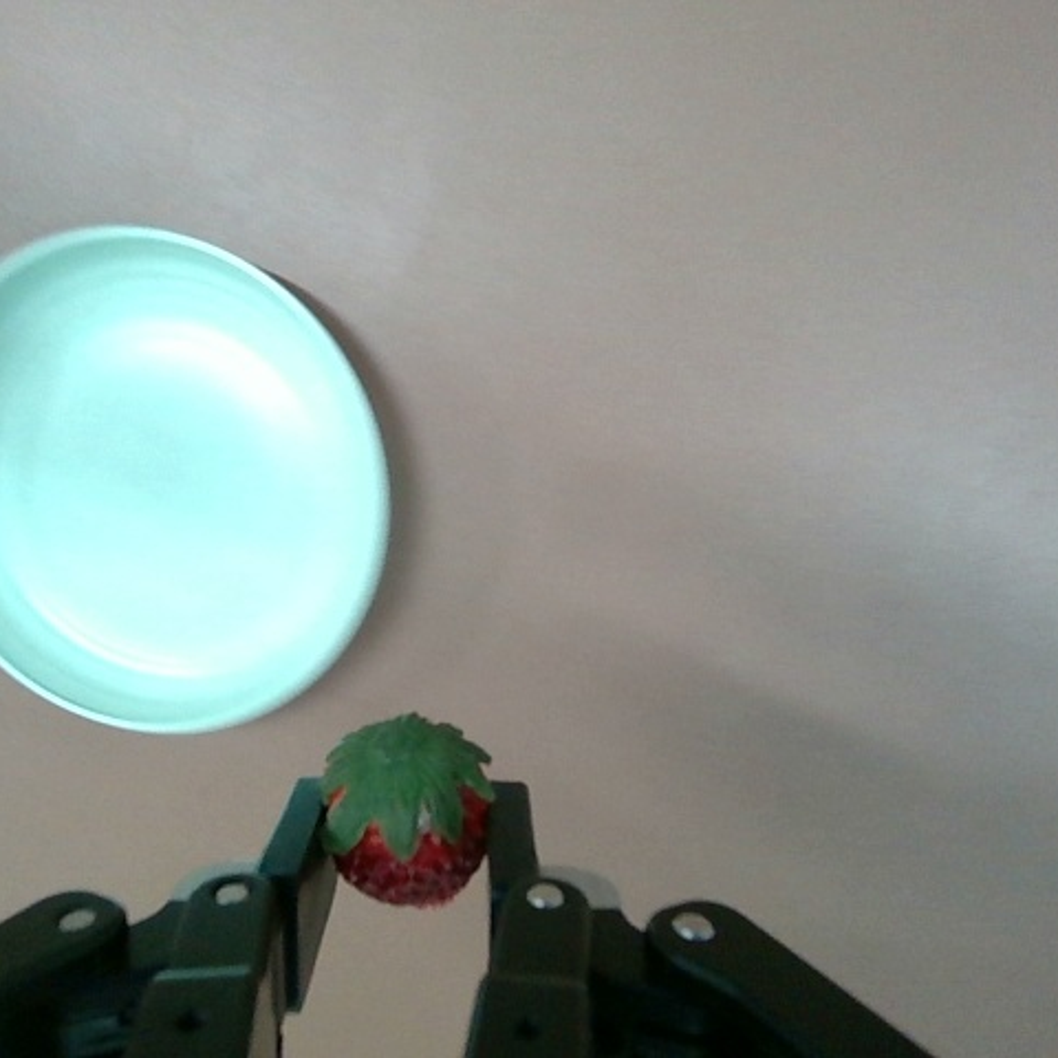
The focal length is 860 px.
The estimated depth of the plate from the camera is 35 centimeters.
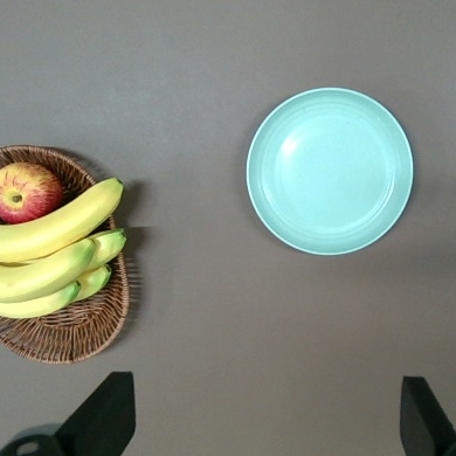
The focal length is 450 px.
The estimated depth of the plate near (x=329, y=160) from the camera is 56 centimeters.
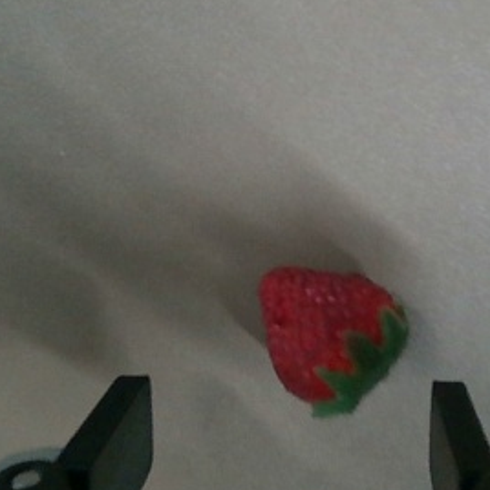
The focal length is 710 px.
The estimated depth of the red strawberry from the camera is 16 centimeters.
